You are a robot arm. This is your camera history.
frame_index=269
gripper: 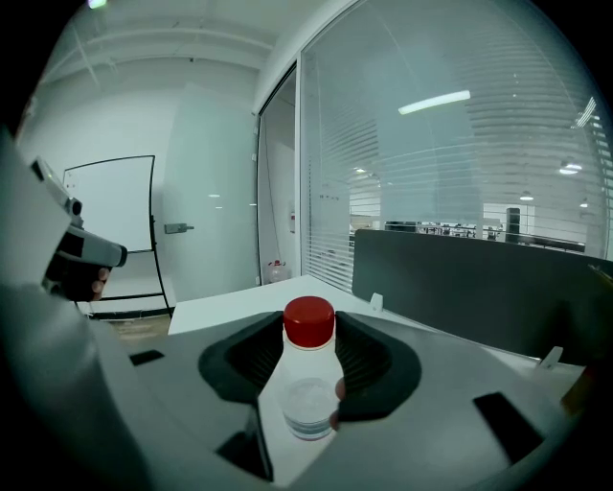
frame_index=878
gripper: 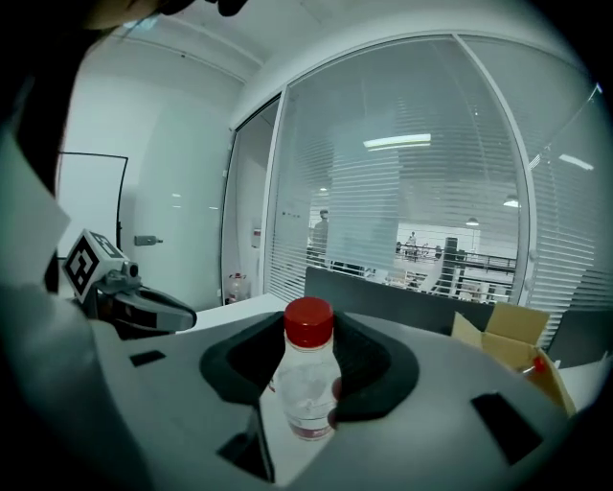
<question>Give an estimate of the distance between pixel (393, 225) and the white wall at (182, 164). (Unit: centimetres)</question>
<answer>175.8 centimeters.</answer>
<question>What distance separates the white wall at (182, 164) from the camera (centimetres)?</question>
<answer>102.1 centimeters.</answer>
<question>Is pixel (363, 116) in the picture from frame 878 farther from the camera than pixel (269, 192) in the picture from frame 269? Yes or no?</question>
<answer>No.</answer>
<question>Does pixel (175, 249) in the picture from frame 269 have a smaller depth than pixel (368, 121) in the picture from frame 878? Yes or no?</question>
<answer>No.</answer>
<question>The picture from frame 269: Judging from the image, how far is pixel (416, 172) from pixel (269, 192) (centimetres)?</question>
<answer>176.1 centimeters.</answer>
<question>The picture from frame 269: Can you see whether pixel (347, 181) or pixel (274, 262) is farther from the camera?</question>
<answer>Pixel (274, 262).</answer>
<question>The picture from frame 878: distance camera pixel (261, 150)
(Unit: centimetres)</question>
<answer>205.4 centimeters.</answer>
